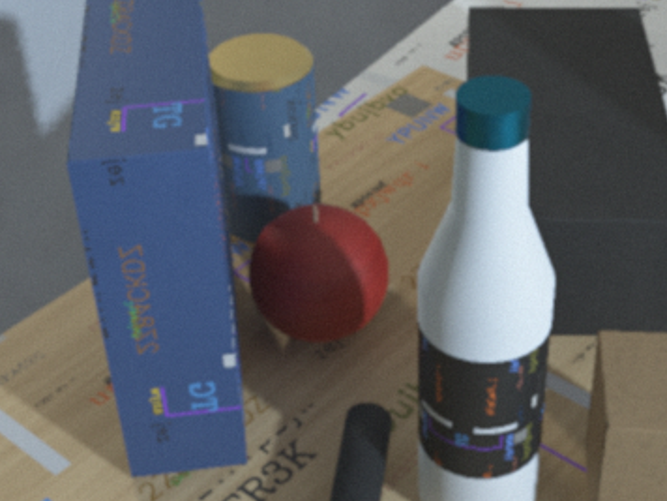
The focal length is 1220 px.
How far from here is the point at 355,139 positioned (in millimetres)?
877

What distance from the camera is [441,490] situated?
59.0 centimetres

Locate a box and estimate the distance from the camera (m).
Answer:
(649, 441), 0.541 m

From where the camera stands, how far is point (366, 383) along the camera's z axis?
68.3 centimetres

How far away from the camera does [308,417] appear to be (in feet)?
2.182

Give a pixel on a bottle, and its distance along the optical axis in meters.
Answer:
(484, 323), 0.513 meters

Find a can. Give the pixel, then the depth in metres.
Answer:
(265, 130), 0.724 metres

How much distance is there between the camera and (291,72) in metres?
0.714

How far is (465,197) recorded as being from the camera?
1.628 ft

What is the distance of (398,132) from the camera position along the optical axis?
0.882m
